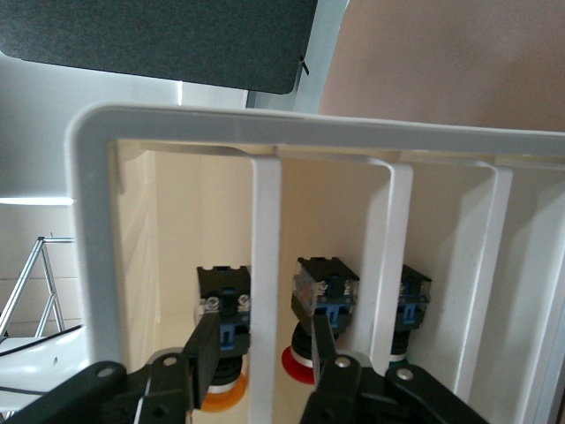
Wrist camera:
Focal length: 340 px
| more distant: the red-capped button @ (300,363) or the spot at (255,379) | the red-capped button @ (300,363) |
| the spot at (81,216) depth (from camera) | 4.5 inches |
| Euclidean distance the red-capped button @ (300,363) to the spot at (418,306) | 3.7 inches |
| the spot at (517,49) depth (from camera) | 10.8 inches |
| estimated depth of the spot at (461,405) | 3.7 inches |
| the spot at (448,315) z-depth | 8.8 inches |
| the spot at (423,334) depth | 9.7 inches |
| line length the spot at (81,216) to the spot at (461,405) | 5.1 inches |
